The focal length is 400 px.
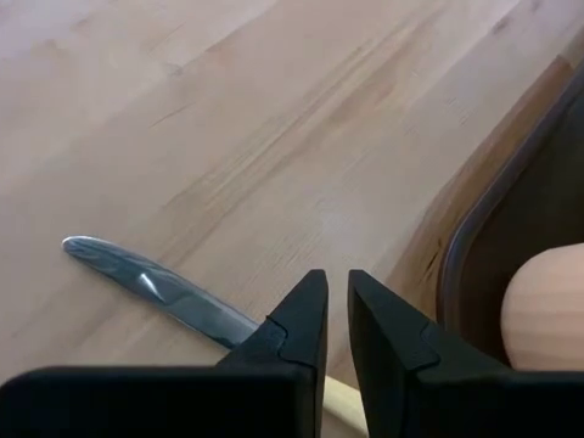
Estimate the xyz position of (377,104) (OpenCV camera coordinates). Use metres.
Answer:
(0.047, -0.063, 0.214)

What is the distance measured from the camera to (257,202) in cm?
18.5

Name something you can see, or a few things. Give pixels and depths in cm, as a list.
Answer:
- cream-handled knife [158,282]: 16.6 cm

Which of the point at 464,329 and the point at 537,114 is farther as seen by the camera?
the point at 537,114

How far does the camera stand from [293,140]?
19.7 cm

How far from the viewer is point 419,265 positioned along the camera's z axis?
0.649 ft

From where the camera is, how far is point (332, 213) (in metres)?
0.193

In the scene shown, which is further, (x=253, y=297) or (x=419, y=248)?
(x=419, y=248)

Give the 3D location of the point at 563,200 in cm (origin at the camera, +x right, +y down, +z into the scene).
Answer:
(16.2, -1.1, 22.7)

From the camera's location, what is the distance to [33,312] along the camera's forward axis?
0.506 ft

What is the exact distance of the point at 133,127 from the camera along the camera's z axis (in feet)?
0.589

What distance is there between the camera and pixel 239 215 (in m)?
0.182

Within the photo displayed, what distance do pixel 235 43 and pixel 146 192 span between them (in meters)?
0.089

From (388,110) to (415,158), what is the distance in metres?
0.030

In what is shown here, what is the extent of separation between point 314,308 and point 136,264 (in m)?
0.110

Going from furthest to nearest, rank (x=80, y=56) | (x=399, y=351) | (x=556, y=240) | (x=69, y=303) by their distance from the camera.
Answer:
(x=556, y=240) > (x=80, y=56) > (x=69, y=303) > (x=399, y=351)

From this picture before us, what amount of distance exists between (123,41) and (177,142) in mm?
55

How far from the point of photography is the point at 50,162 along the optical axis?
0.168 metres
